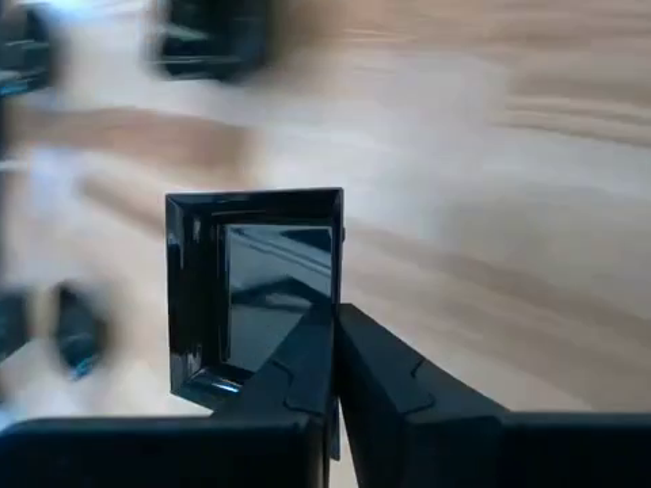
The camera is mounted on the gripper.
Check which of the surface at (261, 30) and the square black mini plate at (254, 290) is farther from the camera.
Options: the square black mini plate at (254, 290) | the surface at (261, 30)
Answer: the surface at (261, 30)
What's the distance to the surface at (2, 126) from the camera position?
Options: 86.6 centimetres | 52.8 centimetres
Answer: 52.8 centimetres
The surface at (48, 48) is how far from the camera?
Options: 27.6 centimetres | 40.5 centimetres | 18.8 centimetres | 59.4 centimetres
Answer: 40.5 centimetres
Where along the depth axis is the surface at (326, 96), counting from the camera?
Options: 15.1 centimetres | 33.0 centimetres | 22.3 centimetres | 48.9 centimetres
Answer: 22.3 centimetres
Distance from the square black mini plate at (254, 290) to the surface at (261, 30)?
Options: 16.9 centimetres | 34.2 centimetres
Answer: 16.9 centimetres
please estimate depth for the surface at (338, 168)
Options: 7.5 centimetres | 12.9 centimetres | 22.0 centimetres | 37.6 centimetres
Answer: 22.0 centimetres
